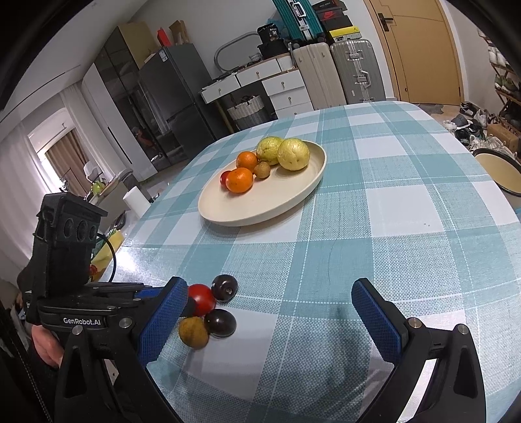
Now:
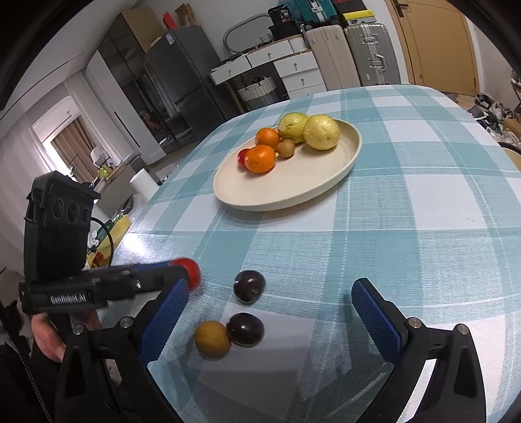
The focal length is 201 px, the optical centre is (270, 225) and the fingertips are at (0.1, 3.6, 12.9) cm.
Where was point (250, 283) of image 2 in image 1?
[224, 284]
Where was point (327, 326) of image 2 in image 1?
[287, 319]
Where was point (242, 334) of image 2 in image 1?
[217, 326]
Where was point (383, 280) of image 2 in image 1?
[337, 281]
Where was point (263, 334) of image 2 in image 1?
[235, 327]
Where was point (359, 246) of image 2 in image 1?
[318, 253]
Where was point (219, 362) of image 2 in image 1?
[200, 352]
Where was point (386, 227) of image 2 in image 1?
[342, 236]
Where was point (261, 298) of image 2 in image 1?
[235, 298]
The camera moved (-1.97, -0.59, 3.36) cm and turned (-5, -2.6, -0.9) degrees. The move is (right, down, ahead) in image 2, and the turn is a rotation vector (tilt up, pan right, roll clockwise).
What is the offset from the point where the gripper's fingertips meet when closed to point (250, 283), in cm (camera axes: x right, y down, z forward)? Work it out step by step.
Same point in image 1: (224, 284)
Lens distortion: too large to triangulate
Estimated depth ≈ 14.7 cm
Right of the camera ≈ -1.5 cm
Down from the camera ≈ 4.4 cm
Offset = (right, down, depth) - fingertips = (-1.5, 4.4, 14.7) - (0.1, 3.6, 12.9) = (-1.6, 0.8, 1.8) cm
Between the fingers? no
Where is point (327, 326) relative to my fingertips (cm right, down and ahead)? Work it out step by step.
Same point in image 1: (287, 319)
Lens distortion: too large to triangulate
Estimated depth ≈ 12.3 cm
Right of the camera ≈ 4.0 cm
Down from the camera ≈ 7.0 cm
Offset = (right, down, depth) - fingertips = (4.0, 7.0, 12.3) - (0.1, 3.6, 12.9) = (3.9, 3.4, -0.6) cm
Between the fingers? no
